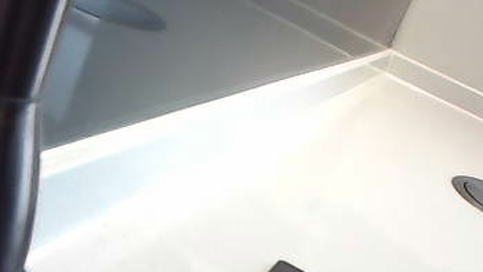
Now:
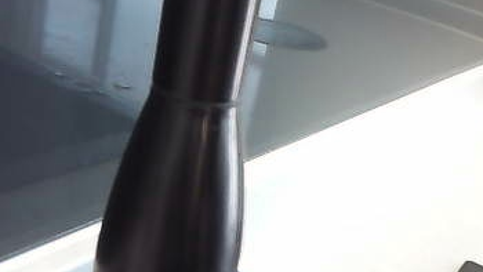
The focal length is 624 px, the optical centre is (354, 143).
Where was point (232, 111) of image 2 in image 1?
[31, 107]
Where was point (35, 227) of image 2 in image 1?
out of view
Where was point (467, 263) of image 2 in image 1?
[279, 262]
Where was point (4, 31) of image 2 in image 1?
out of view
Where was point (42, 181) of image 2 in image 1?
out of view
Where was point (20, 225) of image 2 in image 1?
out of view
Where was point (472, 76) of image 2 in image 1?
[309, 79]
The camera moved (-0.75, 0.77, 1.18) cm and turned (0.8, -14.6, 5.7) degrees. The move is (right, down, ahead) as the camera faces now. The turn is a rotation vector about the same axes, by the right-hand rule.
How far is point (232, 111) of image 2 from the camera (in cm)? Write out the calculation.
In image 1: (31, 107)
Lens distortion: small
Corrected for the turn = (31, 107) rotated by (-0.8, 14.6, -5.7) degrees = (211, 140)
Parallax in y = 140 - 111 = 29 px
Pixels from centre = 140 - 143 = -3 px
Depth = (focal length * move down - pixels from centre * move ahead) / parallax = (624 * 0.77 - (-3) * 1.18) / 29 = (480.48 - (-3.54)) / 29 = 484.02 / 29 = 16.7 cm
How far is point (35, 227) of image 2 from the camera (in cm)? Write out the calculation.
In image 1: out of view, so can't triangulate
Depth by eye ~ 23.8 cm
